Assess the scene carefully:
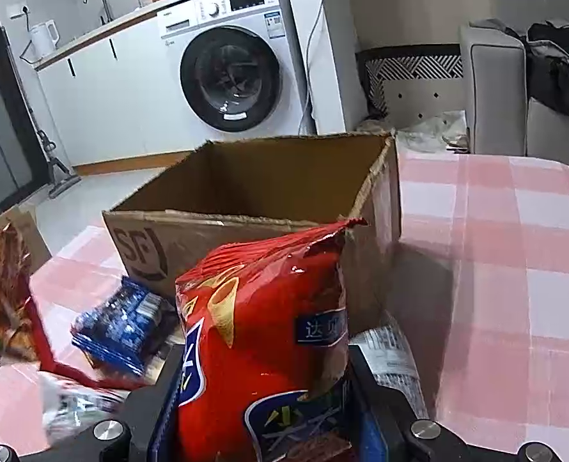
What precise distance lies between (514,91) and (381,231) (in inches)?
49.61

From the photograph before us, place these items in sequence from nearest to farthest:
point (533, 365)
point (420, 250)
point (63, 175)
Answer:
point (533, 365) < point (420, 250) < point (63, 175)

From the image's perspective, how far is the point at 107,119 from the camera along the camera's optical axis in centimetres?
260.3

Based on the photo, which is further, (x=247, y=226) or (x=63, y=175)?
(x=63, y=175)

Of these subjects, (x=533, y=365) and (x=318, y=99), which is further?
(x=318, y=99)

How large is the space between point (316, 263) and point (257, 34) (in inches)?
76.05

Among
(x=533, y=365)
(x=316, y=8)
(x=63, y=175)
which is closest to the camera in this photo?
(x=533, y=365)

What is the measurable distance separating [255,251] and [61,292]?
1.439 feet

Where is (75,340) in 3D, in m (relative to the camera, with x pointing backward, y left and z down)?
(-0.292, 0.178, 0.091)

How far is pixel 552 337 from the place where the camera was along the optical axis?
25.1 cm

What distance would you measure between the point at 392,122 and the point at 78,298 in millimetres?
2260

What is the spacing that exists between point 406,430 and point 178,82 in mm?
2424

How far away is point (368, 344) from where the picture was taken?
0.742 feet

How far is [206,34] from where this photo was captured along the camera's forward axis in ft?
6.046

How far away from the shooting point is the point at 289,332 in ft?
0.283

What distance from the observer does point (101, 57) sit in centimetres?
232.9

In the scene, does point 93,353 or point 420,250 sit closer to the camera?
point 93,353

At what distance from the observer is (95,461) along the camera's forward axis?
60 millimetres

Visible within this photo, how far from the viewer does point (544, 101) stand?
1.143 m

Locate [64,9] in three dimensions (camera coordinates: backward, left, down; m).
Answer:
(-2.728, 1.930, -2.058)

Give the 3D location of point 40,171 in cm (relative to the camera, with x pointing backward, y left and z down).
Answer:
(-282.3, 203.4, -53.9)

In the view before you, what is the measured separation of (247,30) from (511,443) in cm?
193.6

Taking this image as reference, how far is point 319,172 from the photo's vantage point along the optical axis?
39.7 cm
